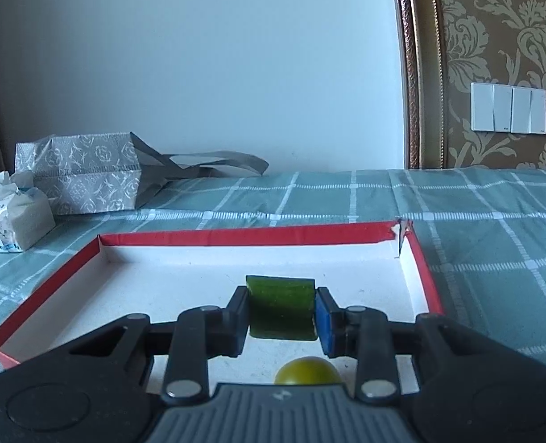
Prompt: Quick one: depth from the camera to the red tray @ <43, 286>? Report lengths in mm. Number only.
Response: 244

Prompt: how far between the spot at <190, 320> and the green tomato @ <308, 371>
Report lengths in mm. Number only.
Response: 88

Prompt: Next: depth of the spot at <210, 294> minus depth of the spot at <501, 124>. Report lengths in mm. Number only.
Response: -216

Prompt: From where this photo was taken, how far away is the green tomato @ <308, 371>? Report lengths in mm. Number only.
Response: 151

